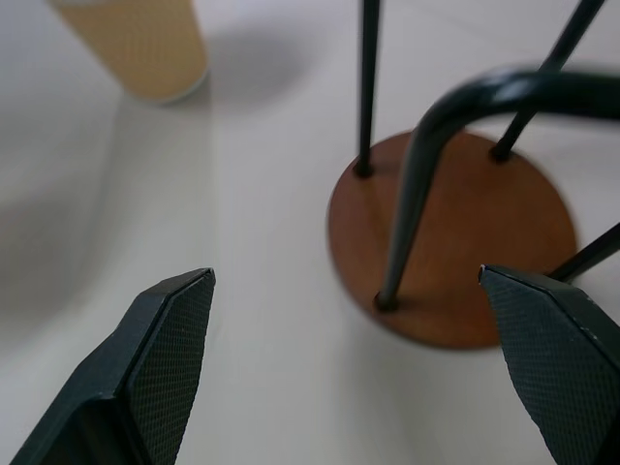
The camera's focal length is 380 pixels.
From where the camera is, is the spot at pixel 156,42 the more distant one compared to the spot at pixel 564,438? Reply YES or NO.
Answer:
YES.
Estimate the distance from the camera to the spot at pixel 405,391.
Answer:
5.7 inches.
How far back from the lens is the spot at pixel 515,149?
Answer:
7.4 inches.
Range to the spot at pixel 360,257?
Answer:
6.9 inches.
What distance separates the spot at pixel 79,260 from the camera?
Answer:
7.6 inches.
